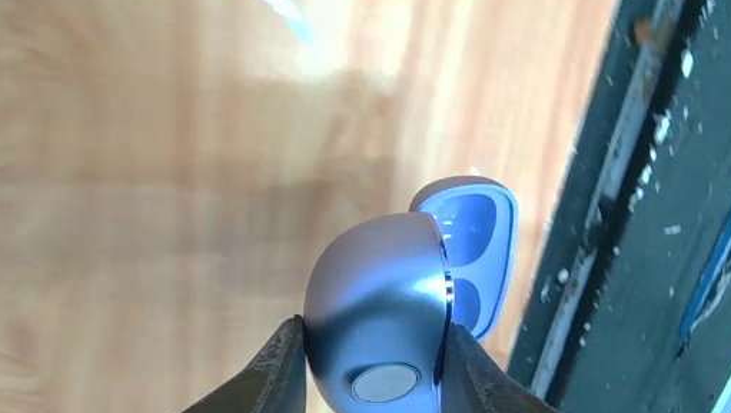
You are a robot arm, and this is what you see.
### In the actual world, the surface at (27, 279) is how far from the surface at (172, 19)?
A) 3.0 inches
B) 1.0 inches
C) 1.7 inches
A)

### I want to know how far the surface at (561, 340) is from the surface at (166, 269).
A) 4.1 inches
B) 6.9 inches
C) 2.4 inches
B)

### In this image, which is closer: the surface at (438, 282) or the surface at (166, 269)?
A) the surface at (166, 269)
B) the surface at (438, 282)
B)

